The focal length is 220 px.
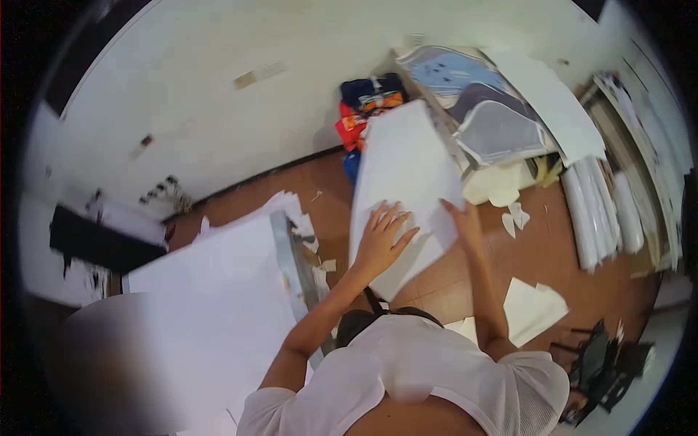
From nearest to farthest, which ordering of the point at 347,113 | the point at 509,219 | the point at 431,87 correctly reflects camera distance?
the point at 431,87 < the point at 347,113 < the point at 509,219

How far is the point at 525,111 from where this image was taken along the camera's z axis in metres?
0.694

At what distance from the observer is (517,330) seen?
1.166 m

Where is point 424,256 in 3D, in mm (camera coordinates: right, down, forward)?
(132, 62, 436)

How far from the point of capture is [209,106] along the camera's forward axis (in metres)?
1.012

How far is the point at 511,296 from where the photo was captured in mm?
1219

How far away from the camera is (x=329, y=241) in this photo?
143.6cm

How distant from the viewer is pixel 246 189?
166.9cm

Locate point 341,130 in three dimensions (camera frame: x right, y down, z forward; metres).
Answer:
(-0.097, -0.520, 1.139)

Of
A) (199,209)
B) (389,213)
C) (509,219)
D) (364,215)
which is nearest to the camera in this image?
(389,213)

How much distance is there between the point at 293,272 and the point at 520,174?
137.5 cm

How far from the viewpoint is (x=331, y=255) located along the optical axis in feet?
4.634

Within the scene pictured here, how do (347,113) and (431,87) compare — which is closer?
(431,87)

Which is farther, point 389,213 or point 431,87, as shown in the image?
point 431,87

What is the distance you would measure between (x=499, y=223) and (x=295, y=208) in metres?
1.455

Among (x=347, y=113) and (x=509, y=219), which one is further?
(x=509, y=219)

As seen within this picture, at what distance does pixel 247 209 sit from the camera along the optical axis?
5.442ft

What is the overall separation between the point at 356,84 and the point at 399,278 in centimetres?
101.3

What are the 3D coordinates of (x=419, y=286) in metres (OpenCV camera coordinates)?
(0.365, 0.368, 1.279)

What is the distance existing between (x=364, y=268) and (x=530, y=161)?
4.606ft

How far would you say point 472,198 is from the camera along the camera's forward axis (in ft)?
3.563

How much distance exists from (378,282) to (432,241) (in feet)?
0.505

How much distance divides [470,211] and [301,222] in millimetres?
1253
